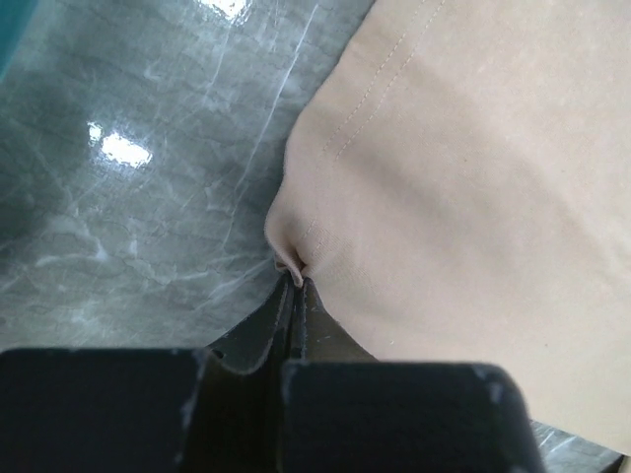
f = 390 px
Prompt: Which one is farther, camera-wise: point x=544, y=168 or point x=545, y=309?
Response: Point x=545, y=309 is further.

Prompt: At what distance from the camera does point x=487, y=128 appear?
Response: Maybe 0.163 metres.

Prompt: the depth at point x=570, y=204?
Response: Close to 0.191 metres.

